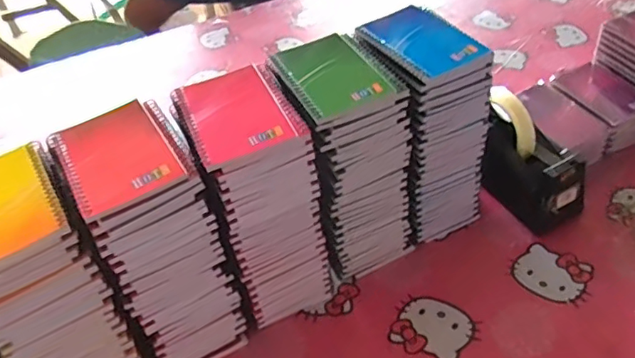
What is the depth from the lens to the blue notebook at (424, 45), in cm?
58.1
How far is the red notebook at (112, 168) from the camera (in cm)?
46.9
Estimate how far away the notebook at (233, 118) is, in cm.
50.5
